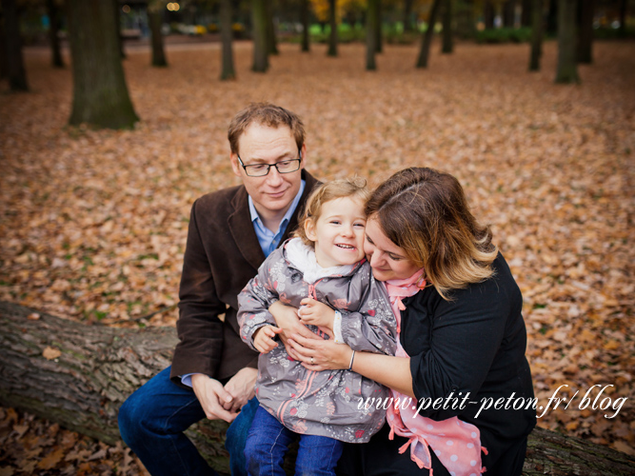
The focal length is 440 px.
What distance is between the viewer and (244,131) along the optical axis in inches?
105

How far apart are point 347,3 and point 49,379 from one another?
125 ft

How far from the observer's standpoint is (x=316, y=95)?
50.2 feet

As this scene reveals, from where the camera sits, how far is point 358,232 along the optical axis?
2.21 m

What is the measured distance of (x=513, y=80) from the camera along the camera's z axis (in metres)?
16.2

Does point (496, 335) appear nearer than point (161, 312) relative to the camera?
Yes

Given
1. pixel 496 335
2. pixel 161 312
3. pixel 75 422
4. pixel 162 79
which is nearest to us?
pixel 496 335

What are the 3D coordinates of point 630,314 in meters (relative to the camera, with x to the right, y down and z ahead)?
(3.10, 0.76, 4.20)

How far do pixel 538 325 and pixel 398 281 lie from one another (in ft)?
9.34

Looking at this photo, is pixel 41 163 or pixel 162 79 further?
pixel 162 79

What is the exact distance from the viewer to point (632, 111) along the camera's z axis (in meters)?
10.3

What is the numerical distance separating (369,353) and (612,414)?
7.97ft

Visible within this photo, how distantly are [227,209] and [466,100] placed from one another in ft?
40.0

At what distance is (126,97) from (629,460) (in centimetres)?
1166

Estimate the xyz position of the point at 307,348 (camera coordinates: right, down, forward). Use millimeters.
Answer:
(-46, 551, 2165)

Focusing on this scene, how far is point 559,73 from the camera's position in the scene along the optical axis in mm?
14300

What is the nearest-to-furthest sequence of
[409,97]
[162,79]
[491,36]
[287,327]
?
[287,327]
[409,97]
[162,79]
[491,36]

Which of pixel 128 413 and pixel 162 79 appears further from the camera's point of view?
pixel 162 79

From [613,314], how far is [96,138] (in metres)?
10.5

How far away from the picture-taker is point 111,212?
6.94 metres

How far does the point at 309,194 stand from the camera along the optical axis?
276 cm

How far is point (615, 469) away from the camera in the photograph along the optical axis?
220 centimetres

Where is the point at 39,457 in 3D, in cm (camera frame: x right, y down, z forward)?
(-207, 164, 332)
